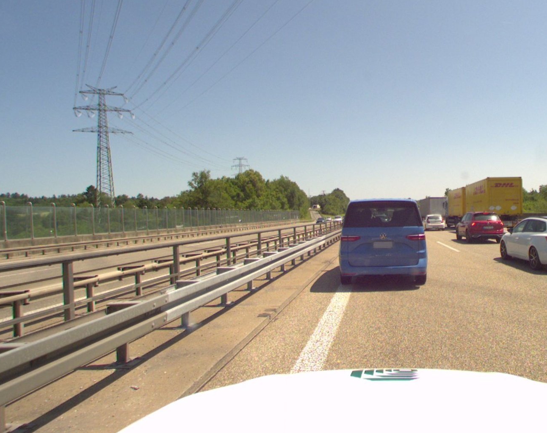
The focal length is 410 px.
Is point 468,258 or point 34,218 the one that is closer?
point 468,258

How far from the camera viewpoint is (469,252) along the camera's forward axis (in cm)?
1446

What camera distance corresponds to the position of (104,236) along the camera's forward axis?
4030 centimetres

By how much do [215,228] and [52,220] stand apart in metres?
29.3

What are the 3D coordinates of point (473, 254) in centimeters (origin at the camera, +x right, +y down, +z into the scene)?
(737, 139, 1394)

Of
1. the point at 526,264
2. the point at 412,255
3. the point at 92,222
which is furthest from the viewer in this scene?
the point at 92,222

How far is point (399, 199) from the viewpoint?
8241 mm

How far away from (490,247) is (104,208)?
34.5 m

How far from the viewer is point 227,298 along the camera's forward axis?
7366 mm

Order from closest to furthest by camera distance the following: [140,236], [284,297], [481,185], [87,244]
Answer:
[284,297] → [481,185] → [87,244] → [140,236]

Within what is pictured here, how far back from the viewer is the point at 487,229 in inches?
731

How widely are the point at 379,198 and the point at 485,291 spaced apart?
2.87 meters

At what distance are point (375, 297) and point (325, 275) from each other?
272 centimetres

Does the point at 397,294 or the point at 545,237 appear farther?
the point at 545,237

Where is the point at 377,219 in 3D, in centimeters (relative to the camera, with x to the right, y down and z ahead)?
(226, 7, 863)

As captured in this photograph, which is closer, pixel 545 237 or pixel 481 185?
pixel 545 237

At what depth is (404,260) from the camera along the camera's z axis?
8093 millimetres

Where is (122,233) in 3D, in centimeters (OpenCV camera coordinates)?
(-1317, 159, 4303)

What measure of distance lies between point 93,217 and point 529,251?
36.3 metres

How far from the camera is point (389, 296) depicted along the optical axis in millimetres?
7503

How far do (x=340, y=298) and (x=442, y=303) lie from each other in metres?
1.86

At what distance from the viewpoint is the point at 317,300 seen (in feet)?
24.3

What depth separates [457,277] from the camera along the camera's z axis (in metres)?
8.95
